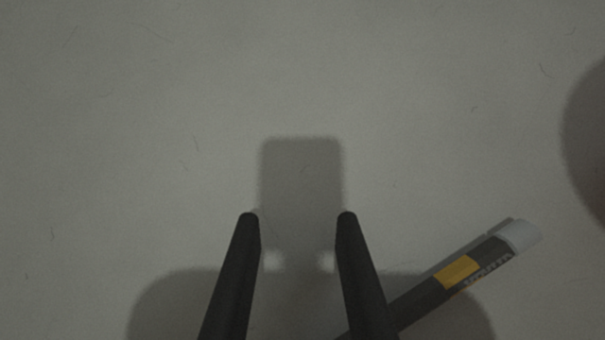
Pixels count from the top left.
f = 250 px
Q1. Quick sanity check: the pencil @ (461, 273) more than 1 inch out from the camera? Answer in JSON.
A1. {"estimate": true}

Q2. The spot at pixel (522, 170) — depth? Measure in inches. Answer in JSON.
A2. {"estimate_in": 3.4}

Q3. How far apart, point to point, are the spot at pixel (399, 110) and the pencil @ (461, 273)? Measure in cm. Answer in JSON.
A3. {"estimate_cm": 6.0}

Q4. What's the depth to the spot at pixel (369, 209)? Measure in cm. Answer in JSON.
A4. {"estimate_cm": 8.9}

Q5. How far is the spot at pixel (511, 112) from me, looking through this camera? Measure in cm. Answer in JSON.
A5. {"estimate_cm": 9.2}

